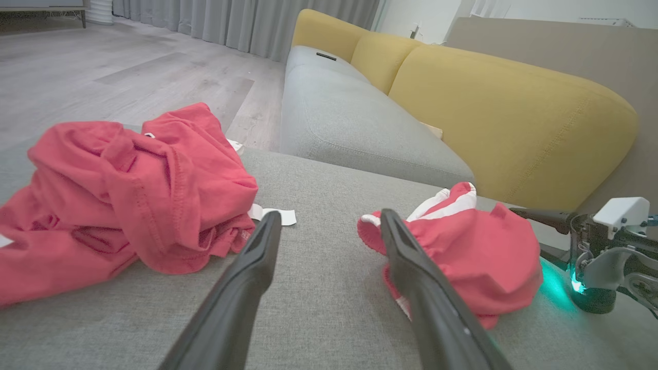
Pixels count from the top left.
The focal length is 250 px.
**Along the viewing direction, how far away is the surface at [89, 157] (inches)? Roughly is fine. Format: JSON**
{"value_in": 6}

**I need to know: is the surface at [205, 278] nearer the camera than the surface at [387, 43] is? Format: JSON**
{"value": true}

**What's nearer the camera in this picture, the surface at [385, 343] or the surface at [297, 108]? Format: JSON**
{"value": "surface at [385, 343]"}

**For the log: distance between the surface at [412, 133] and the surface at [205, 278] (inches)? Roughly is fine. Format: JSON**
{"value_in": 30}

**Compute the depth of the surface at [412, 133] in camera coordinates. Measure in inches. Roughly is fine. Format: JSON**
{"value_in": 31}

